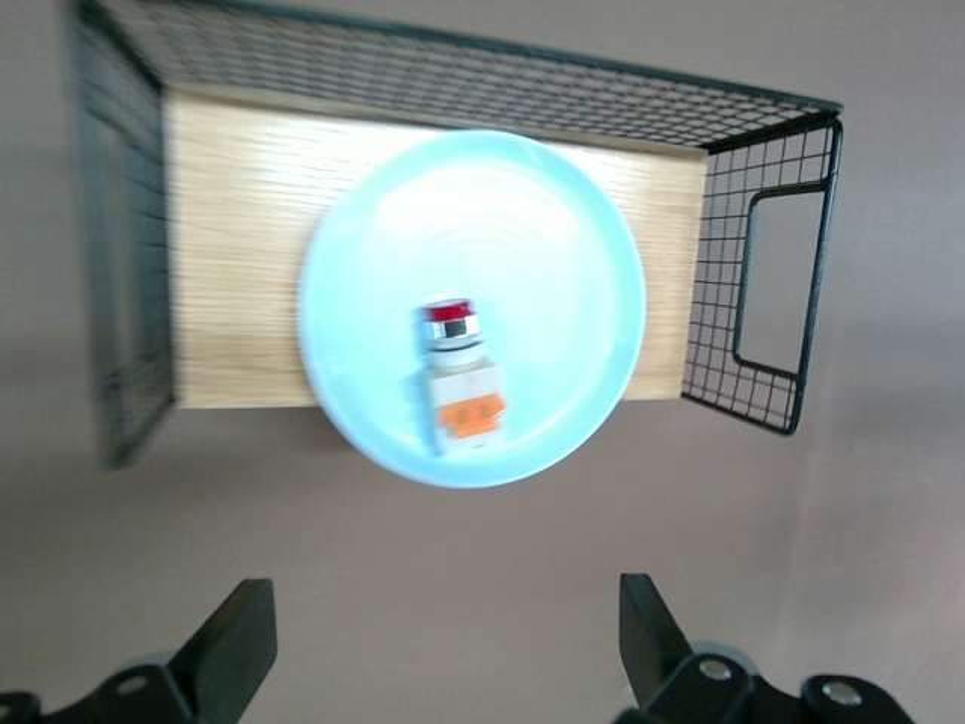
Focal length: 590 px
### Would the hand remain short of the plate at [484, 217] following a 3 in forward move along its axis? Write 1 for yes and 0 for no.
1

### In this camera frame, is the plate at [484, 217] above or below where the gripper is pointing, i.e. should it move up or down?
up

